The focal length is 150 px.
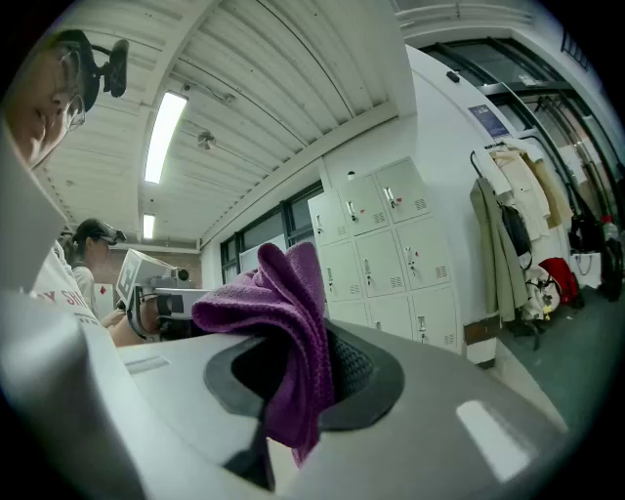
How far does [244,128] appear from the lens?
1370mm

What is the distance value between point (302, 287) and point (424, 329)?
1.136 m

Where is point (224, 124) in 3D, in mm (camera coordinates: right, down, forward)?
(-965, -1384, 1235)

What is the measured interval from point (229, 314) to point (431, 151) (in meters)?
1.952

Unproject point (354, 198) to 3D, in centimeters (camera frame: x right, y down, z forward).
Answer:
(35.1, -37.9, 109.3)

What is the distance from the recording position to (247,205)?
2611mm

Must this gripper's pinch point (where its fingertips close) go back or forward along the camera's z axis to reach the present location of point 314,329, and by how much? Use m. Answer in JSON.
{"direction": "back", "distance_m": 0.022}

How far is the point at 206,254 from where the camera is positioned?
3901 mm

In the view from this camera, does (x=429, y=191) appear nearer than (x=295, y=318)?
No

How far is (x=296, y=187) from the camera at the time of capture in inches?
90.42

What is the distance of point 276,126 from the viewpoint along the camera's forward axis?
1462mm

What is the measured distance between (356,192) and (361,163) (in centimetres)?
76.6

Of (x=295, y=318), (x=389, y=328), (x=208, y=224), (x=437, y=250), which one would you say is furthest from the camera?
(x=208, y=224)

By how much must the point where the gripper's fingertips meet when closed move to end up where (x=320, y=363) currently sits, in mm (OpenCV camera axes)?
(14, 20, -29)

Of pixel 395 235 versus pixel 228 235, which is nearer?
pixel 395 235

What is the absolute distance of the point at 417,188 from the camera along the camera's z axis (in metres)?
0.848

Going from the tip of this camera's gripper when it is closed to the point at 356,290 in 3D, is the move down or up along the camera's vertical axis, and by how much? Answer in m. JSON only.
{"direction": "down", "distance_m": 0.266}

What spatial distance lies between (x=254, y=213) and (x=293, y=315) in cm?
306.7

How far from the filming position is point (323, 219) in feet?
4.031

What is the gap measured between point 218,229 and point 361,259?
3537mm

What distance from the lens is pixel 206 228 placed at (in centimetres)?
347.9

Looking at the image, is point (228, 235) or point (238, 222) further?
point (228, 235)

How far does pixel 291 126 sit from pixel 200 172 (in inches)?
58.43

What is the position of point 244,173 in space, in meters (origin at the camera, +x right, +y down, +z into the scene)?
(-1.036, -1.176, 2.093)

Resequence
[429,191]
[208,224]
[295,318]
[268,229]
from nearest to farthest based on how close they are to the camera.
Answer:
[295,318] < [429,191] < [268,229] < [208,224]

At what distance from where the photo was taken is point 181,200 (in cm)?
217.8

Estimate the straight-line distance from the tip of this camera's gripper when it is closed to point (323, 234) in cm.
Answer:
112.9
